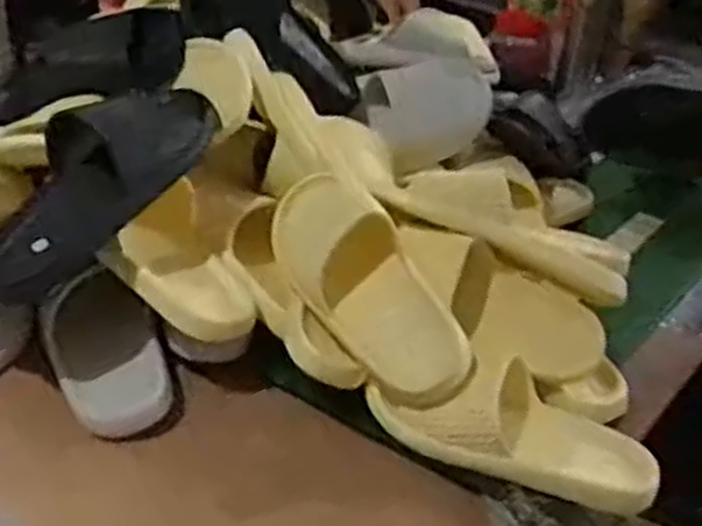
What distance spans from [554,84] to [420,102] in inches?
39.95

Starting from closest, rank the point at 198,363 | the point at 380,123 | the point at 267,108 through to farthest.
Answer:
the point at 198,363 < the point at 267,108 < the point at 380,123

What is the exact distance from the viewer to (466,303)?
0.903 m

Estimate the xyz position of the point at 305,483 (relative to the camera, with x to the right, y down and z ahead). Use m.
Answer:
(-0.035, 0.170, 0.717)

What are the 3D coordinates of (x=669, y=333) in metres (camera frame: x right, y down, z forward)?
(0.376, 0.083, 1.078)

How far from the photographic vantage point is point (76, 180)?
2.873 feet

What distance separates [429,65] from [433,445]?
1.550 feet

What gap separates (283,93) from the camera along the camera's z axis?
0.970 metres

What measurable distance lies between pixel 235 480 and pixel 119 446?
0.117 m

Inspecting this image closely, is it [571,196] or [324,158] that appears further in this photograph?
[571,196]

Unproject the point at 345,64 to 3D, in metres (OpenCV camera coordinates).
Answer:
(-0.007, -0.238, 1.111)

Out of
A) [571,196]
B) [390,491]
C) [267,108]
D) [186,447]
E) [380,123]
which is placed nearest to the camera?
[390,491]

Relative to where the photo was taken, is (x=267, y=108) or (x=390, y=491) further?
(x=267, y=108)

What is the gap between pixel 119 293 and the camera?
894 millimetres

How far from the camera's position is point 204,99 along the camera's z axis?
91.3 centimetres

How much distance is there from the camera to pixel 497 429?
0.773 meters

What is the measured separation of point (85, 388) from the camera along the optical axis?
2.750 feet

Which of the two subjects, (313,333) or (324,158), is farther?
(324,158)

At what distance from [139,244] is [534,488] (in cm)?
42.3

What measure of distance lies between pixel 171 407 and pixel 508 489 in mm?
304

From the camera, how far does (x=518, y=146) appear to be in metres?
1.196

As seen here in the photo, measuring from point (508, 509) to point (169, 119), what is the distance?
47.6 cm

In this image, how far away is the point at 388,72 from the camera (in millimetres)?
1063
